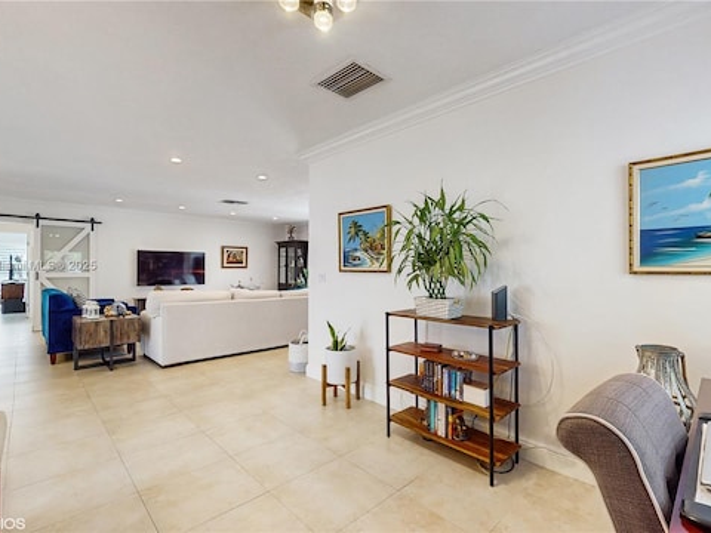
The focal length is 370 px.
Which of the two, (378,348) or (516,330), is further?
(378,348)

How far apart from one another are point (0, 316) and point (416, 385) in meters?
11.5

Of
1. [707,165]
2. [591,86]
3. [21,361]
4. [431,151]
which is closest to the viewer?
[707,165]

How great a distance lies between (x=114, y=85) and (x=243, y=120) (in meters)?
0.88

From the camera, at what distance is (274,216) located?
893cm

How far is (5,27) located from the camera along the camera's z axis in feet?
6.52

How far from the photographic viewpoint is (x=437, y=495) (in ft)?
6.33

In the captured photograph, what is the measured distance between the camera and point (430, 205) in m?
2.68

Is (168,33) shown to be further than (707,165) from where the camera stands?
Yes

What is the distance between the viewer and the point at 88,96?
276 cm

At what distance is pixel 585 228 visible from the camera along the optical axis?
1989 mm

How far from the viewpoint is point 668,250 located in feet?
5.59

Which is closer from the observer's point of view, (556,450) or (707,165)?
(707,165)

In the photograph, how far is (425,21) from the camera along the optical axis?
1.83 m

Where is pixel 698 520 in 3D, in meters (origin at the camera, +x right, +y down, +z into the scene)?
(0.57, 0.42, 0.57)

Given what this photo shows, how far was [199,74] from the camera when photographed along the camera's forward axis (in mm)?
2405

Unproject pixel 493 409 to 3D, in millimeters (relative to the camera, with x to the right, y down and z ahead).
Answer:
(807, 825, 2063)

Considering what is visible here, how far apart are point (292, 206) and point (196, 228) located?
289 centimetres

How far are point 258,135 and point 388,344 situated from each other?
2241mm

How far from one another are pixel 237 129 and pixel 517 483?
339cm

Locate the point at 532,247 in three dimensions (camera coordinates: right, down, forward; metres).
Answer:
(1.11, -0.11, 2.21)

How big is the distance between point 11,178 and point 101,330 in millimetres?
2616

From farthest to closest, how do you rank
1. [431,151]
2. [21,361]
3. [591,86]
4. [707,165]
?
[21,361], [431,151], [591,86], [707,165]
